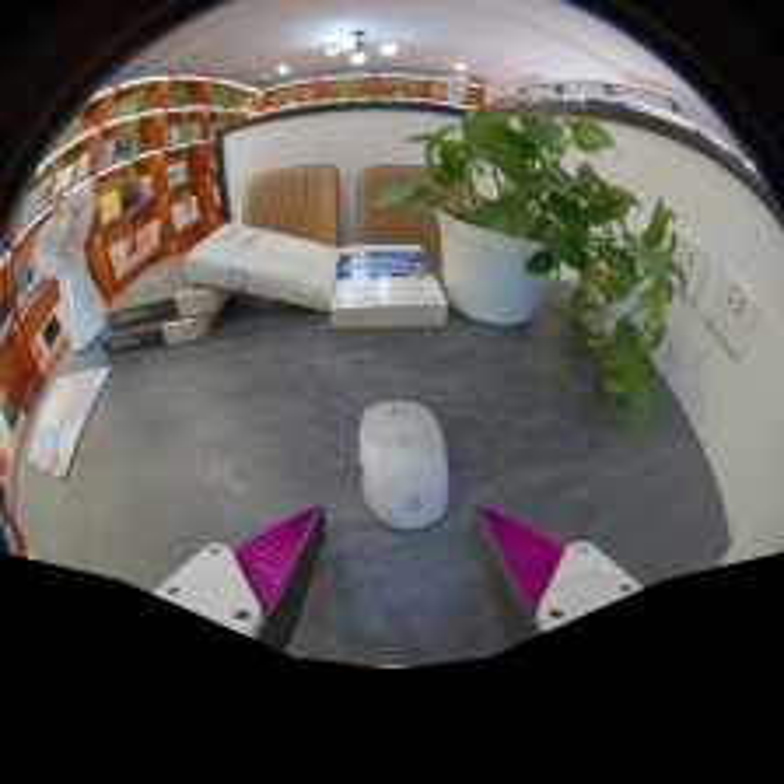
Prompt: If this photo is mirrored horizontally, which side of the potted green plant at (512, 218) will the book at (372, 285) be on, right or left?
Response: Right

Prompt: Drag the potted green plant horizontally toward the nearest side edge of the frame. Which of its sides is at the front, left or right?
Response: Right

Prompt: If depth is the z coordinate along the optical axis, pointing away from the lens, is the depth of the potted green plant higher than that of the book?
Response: No

